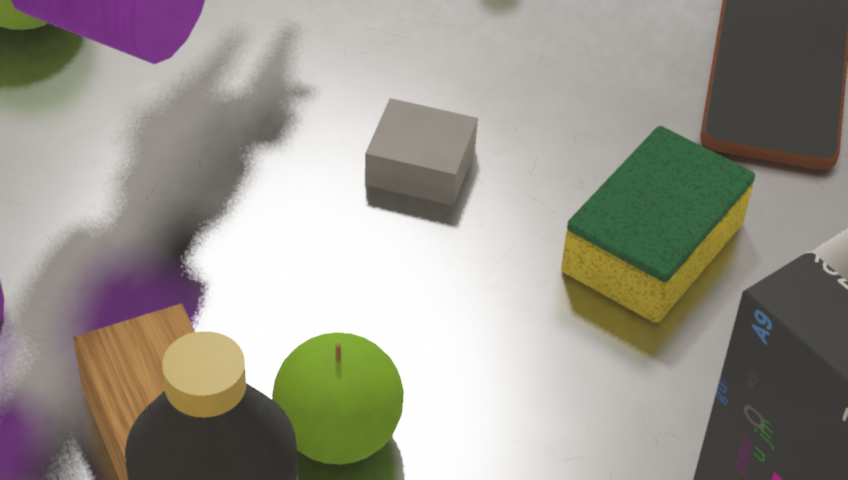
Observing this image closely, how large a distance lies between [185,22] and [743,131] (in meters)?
0.318

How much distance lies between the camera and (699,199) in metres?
0.898

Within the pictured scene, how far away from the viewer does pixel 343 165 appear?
37.70 inches

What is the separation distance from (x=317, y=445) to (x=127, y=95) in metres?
0.286

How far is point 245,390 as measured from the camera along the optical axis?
660mm

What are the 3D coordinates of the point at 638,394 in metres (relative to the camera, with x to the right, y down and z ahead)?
(0.104, 0.075, 0.860)

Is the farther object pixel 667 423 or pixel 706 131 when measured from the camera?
pixel 706 131

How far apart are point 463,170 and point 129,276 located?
0.186 m

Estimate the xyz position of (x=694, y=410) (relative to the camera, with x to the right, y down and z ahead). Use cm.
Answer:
(13.1, 8.3, 85.4)

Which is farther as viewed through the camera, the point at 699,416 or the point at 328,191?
the point at 328,191

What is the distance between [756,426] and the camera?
0.705 meters

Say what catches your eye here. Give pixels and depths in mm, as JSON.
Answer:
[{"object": "block", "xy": [420, 151], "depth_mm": 933}]

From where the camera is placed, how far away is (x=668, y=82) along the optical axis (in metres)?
1.013

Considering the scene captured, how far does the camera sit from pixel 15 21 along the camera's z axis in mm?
993

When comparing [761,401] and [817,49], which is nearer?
[761,401]

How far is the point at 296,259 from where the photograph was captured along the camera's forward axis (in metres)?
0.910

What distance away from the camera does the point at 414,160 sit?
36.56 inches

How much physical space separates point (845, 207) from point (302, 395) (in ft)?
1.102
